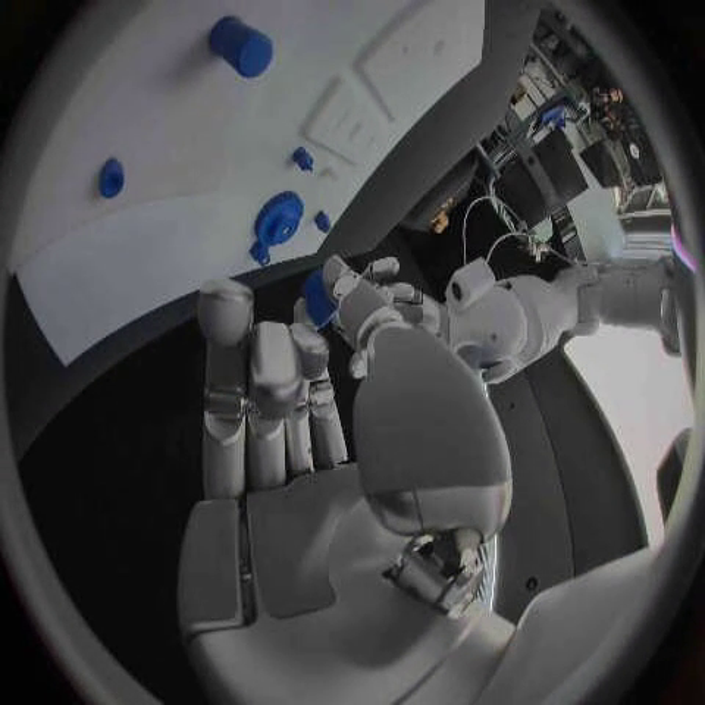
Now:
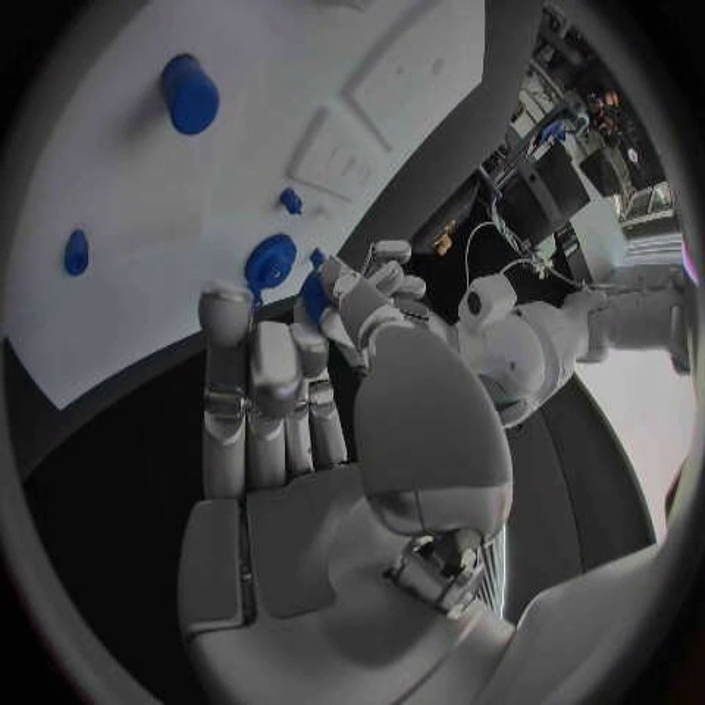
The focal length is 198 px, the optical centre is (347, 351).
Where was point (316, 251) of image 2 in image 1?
[321, 213]
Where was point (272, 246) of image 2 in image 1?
[282, 201]
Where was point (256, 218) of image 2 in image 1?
[270, 173]
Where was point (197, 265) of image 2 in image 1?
[213, 214]
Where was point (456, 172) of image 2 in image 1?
[454, 148]
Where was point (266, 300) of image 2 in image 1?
[274, 258]
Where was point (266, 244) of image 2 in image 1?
[277, 200]
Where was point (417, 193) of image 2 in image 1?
[416, 165]
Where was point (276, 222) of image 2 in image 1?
[288, 178]
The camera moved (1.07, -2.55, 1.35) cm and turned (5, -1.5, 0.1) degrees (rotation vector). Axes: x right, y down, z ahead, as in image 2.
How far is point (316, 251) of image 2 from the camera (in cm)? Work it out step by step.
Match in image 1: (321, 213)
Lens distortion: too large to triangulate
Depth by eye ≈ 25.4 cm
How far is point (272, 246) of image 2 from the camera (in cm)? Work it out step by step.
Match in image 1: (282, 201)
Lens distortion: too large to triangulate
Depth by eye ≈ 17.1 cm
